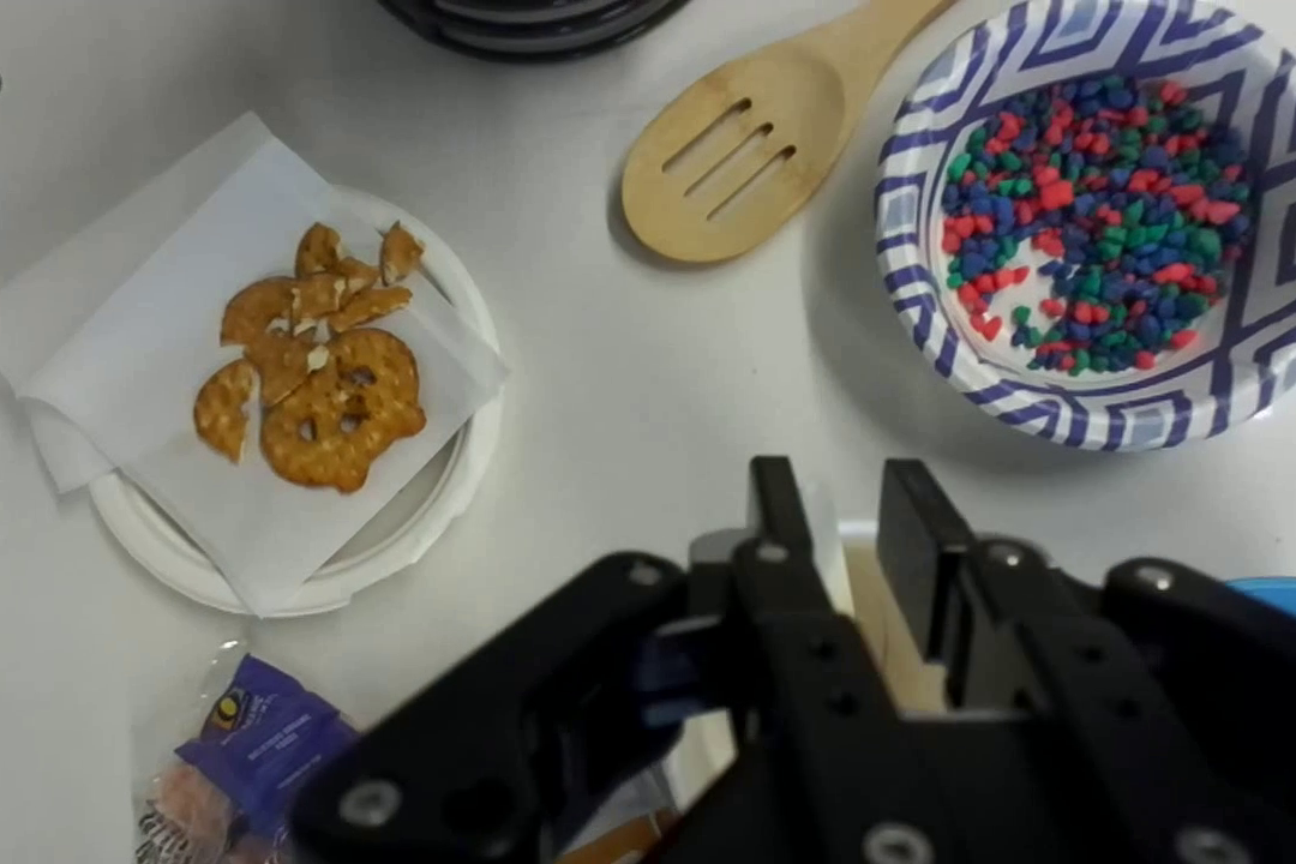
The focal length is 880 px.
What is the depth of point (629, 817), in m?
0.284
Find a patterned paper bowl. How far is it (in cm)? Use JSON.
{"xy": [1055, 40], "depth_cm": 29.1}
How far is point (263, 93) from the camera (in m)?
0.341
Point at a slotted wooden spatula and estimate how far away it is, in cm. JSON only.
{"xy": [735, 154], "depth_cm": 32.3}
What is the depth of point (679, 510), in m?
0.313
